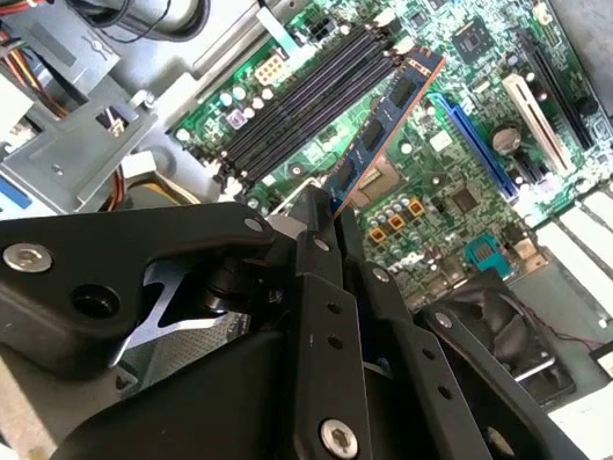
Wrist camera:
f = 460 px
point column 214, row 86 z distance from camera:
318 mm
point column 559, row 41 minus point column 8, row 138 depth:
95 mm
which farther point column 150, row 255 or point column 79, row 73:
Point column 79, row 73
